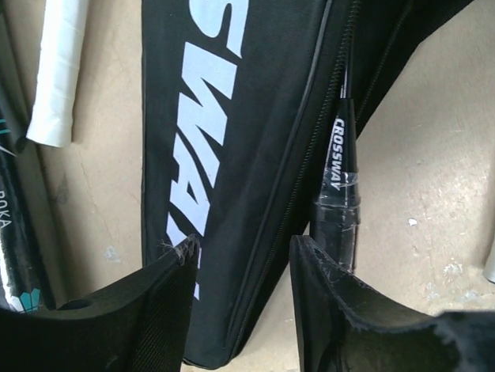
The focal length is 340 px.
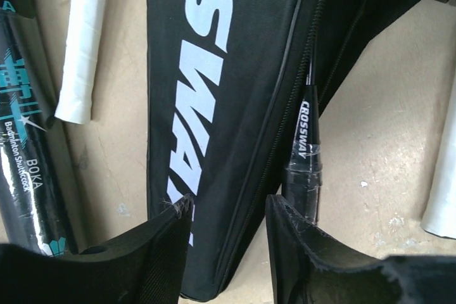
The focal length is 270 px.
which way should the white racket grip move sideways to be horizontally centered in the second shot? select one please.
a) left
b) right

b

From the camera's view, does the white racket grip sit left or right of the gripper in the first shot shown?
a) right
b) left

b

